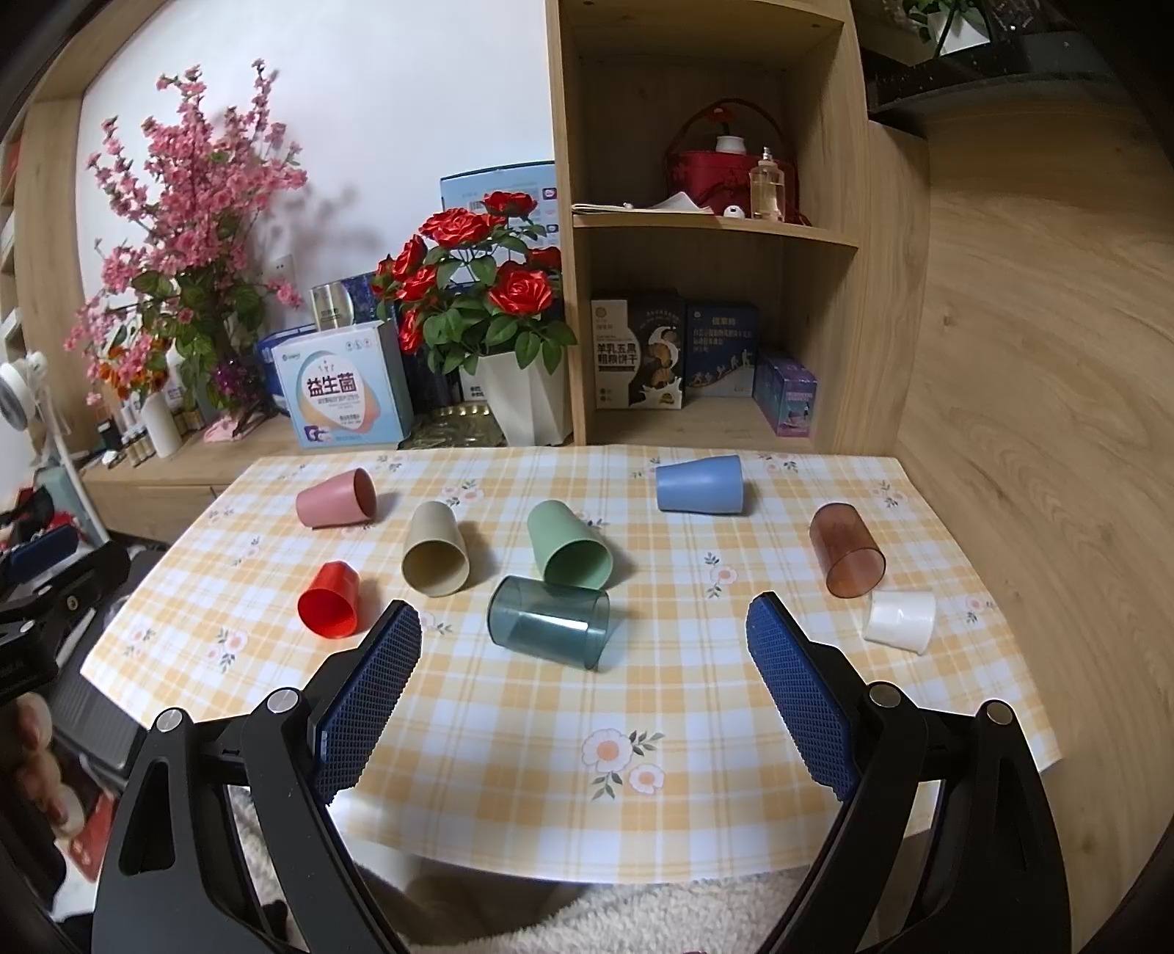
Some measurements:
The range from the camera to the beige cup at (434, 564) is 484 millimetres.
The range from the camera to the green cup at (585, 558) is 477 millimetres.
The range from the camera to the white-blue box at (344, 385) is 776 millimetres.
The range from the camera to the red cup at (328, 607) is 421 millimetres.
